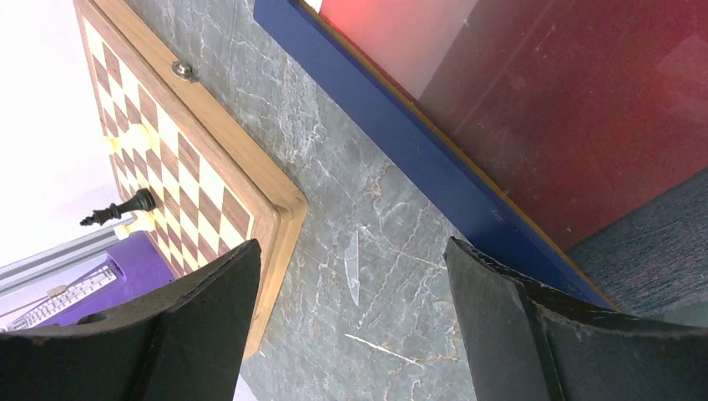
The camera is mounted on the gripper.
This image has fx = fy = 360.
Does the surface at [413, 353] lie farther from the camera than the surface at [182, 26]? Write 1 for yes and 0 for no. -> 0
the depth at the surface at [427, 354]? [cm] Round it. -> Looks like 21 cm.
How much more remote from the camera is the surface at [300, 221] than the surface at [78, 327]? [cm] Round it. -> Something like 17 cm.
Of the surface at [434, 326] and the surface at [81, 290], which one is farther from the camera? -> the surface at [81, 290]
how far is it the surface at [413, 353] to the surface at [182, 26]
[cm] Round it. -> It's about 27 cm.
